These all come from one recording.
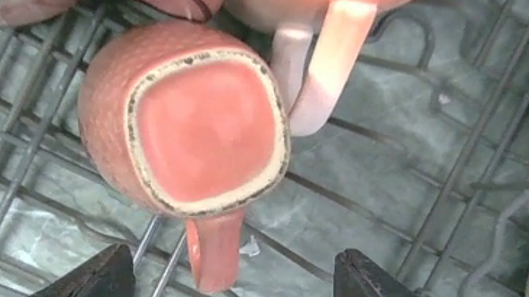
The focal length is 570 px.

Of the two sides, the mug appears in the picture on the left.
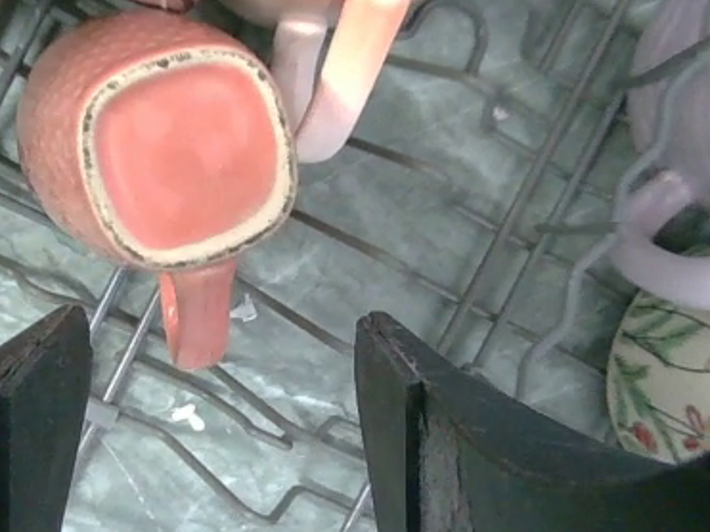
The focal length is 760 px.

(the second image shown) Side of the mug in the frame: left.
